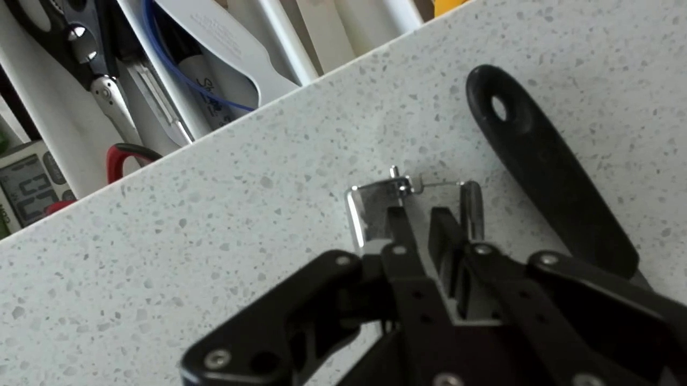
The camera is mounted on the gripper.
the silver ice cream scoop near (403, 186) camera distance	18.1 centimetres.
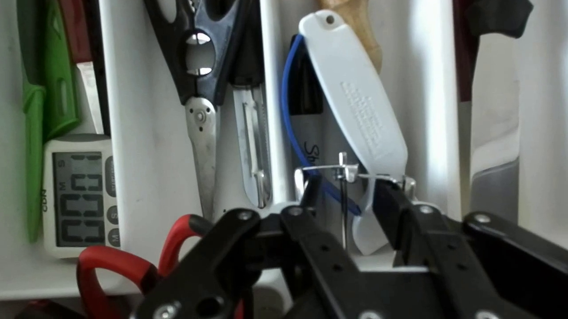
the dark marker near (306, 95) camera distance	20.5 centimetres.
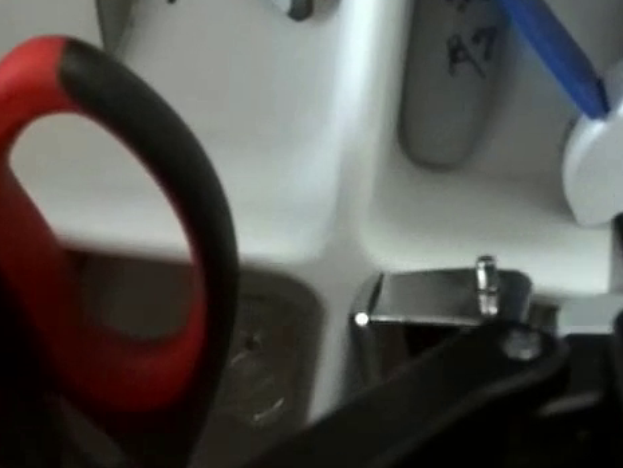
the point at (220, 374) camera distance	18.9 centimetres.
